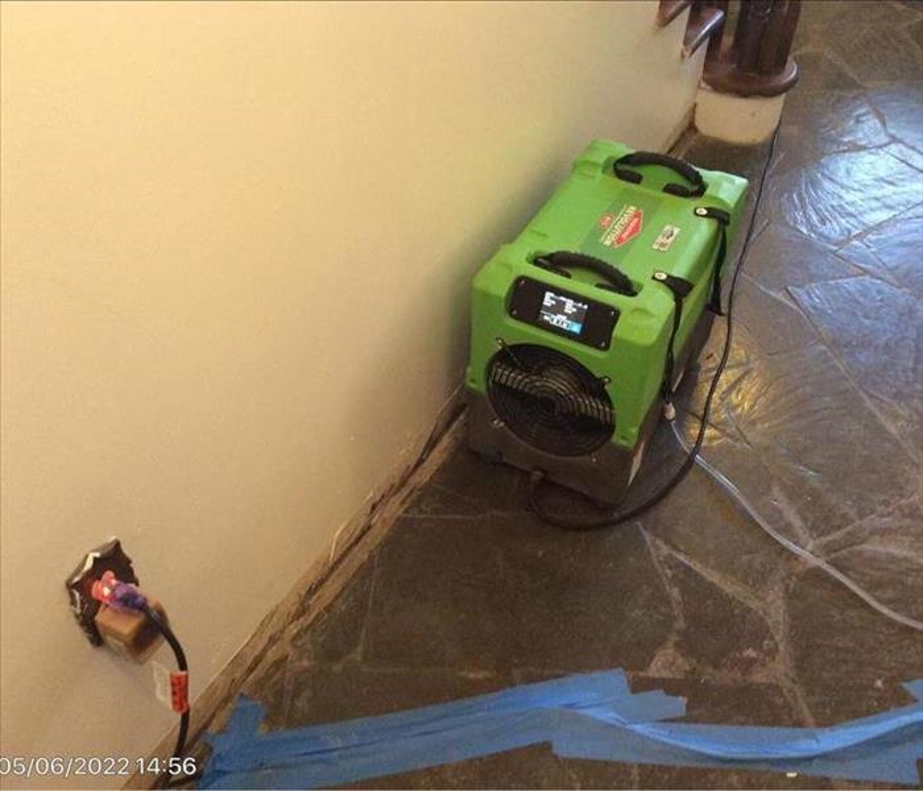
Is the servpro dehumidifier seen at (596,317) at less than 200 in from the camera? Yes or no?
Yes.
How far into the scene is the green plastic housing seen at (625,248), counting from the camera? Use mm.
It's roughly 2421 mm from the lens.
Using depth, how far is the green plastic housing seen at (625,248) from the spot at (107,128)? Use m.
Best guess: 1.009 m.
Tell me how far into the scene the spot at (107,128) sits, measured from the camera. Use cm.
That's 169.1 cm.
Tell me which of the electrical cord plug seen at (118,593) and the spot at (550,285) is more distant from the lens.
The spot at (550,285) sits farther back.
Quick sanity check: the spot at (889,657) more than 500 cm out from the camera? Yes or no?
No.
